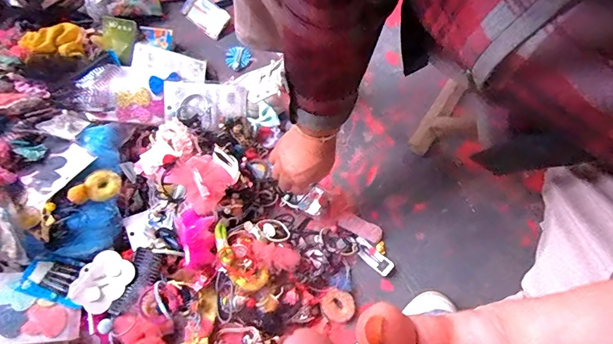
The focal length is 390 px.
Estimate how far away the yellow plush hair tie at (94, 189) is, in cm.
58.0
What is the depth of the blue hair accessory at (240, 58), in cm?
75.8
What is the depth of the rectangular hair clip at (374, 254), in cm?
62.6
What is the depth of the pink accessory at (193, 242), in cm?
58.1
